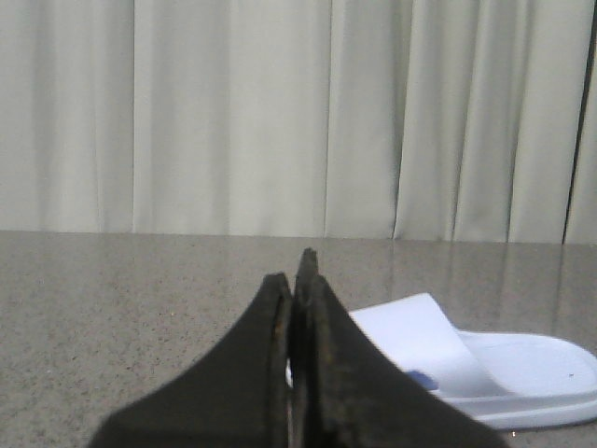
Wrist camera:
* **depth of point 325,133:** 74.7 centimeters
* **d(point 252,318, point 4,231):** 81.1 centimeters
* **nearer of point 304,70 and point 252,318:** point 252,318
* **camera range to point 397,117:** 75.0 centimeters
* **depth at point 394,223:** 78.1 centimeters
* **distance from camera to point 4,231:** 75.4 centimeters
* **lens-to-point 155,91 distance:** 72.4 centimeters
